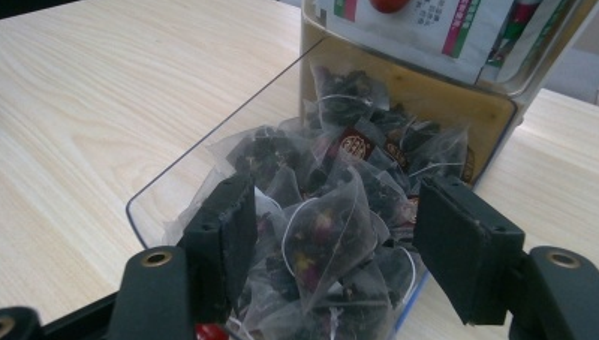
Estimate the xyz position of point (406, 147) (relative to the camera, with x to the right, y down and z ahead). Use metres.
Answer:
(0.061, -0.013, 0.185)

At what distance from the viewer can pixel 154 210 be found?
0.491 feet

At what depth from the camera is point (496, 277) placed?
69 millimetres

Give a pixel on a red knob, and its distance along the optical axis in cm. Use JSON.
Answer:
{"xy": [211, 337], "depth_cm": 11.8}

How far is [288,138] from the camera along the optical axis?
0.596 feet

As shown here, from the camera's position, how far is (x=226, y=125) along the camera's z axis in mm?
171

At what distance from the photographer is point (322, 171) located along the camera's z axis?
6.78 inches

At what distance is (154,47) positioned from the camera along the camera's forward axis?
37.6cm

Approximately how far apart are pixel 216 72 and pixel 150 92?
2.69 inches

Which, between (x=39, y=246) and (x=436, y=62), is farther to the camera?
(x=39, y=246)

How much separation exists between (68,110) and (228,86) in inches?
5.57

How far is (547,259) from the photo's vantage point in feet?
0.205

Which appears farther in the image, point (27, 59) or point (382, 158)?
point (27, 59)

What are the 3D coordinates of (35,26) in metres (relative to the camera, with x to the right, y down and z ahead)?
(-0.321, -0.175, 0.402)

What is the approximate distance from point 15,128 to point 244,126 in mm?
224

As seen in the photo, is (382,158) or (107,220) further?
(107,220)

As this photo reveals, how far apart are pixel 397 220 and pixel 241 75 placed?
243mm

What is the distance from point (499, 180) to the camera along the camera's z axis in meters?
0.247
